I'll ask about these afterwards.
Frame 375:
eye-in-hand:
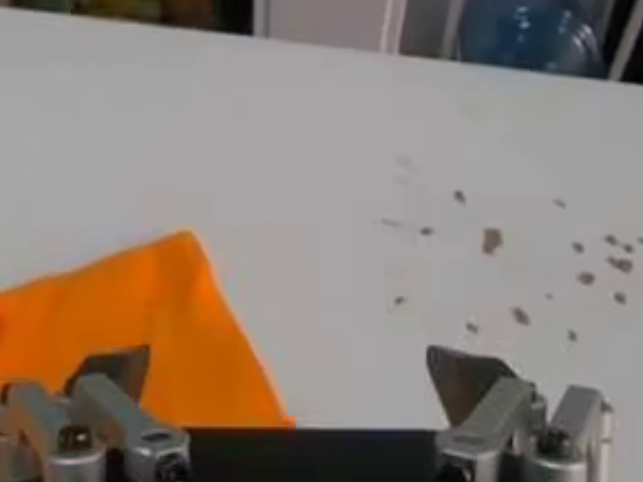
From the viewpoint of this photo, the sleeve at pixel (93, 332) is 28.7 centimeters away.
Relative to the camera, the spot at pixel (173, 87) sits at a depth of 40.9 centimeters.
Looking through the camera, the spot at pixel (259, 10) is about 138.5 centimeters away.
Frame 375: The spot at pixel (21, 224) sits 32.5 centimeters from the camera.
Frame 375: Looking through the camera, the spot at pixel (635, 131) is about 41.3 centimeters away.
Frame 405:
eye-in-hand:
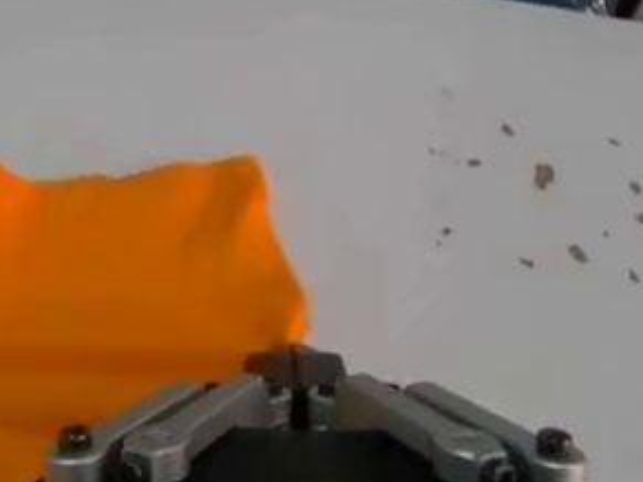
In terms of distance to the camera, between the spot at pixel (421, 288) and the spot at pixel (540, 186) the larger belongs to the spot at pixel (540, 186).
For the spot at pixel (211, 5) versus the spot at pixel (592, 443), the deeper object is the spot at pixel (211, 5).
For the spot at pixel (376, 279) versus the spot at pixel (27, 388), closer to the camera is the spot at pixel (27, 388).
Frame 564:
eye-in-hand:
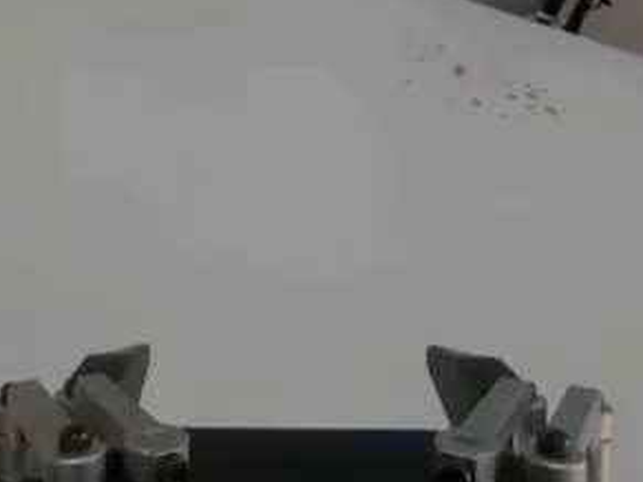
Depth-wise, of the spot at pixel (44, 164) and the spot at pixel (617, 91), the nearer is the spot at pixel (44, 164).
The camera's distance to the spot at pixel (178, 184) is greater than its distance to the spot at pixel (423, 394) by 4.8 centimeters.
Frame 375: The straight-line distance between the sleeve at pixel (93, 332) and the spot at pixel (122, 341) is 1.3 centimeters.
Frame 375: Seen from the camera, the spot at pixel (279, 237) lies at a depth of 33.3 centimeters.
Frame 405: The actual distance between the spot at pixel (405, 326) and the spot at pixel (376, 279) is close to 2.1 centimeters.
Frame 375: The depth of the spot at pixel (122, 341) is 28.5 centimeters.
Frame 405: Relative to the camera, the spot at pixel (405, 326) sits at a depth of 25.7 centimeters.
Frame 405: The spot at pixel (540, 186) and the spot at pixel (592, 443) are 11.5 centimeters apart.
